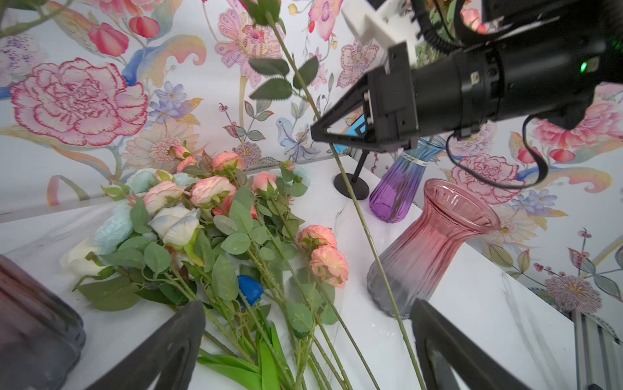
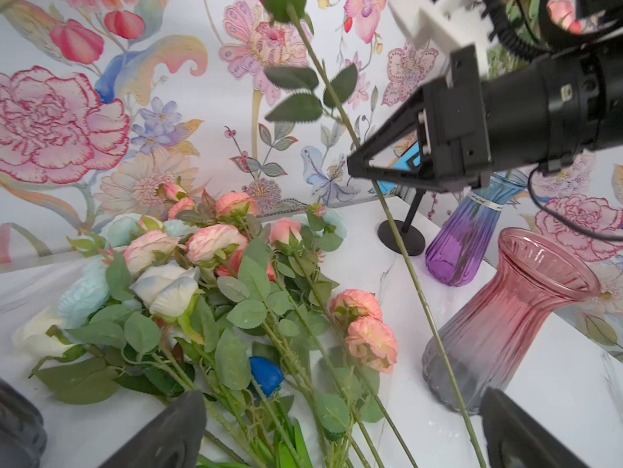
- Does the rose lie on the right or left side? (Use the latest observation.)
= left
